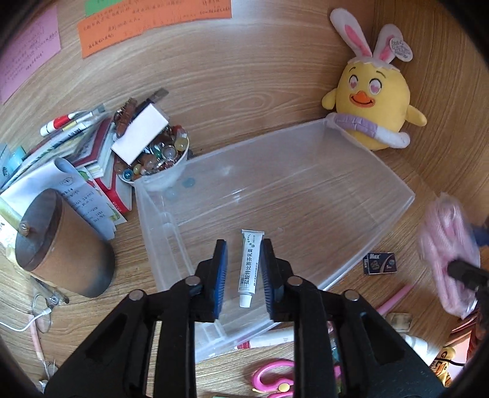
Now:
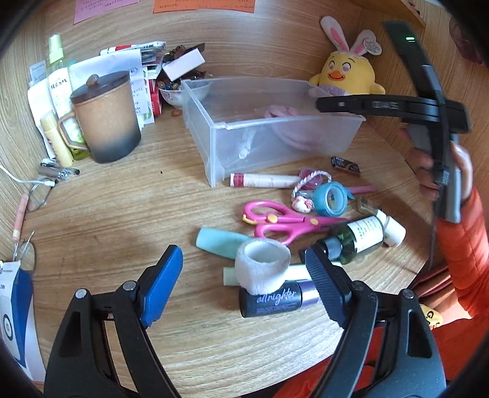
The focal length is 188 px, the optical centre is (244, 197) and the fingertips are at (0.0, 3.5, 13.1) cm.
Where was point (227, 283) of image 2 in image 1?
out of view
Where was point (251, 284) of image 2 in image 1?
out of view
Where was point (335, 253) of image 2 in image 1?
out of view
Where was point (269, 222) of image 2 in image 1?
[280, 392]
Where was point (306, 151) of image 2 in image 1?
[329, 273]
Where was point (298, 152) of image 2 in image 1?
[319, 281]
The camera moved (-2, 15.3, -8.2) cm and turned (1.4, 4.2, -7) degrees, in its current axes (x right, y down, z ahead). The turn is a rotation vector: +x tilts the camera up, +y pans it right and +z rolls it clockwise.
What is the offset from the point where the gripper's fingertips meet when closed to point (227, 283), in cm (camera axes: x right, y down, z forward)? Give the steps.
Match in image 1: out of view, so can't triangulate
Depth: about 13.7 cm
Right of the camera: about -1.3 cm
Down from the camera: about 6.7 cm
Offset = (right, down, depth) - fingertips = (-1.3, 6.7, 13.7) - (0.0, 3.5, 13.1) = (-1.3, 3.2, 0.6) cm
If I closed now, would that point be between the fingertips? no
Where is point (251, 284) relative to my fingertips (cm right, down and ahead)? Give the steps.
Match in image 1: out of view, so can't triangulate
Depth: about 11.3 cm
Right of the camera: about 0.5 cm
Down from the camera: about 5.6 cm
Offset = (right, down, depth) - fingertips = (0.5, 5.6, 11.3) - (0.0, 3.5, 13.1) = (0.5, 2.1, -1.8) cm
If I closed now, would that point be between the fingertips? maybe
